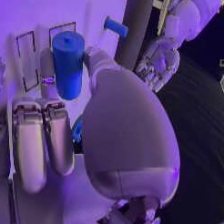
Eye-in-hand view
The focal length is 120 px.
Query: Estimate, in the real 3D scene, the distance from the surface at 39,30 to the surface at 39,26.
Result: 0.3 centimeters
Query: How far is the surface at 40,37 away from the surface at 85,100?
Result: 19.7 centimeters
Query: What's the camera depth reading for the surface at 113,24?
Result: 20.1 centimeters
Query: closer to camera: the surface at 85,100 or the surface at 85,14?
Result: the surface at 85,14
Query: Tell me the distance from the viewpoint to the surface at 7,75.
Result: 9.2 centimeters
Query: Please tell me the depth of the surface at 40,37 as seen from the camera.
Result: 10.8 centimeters
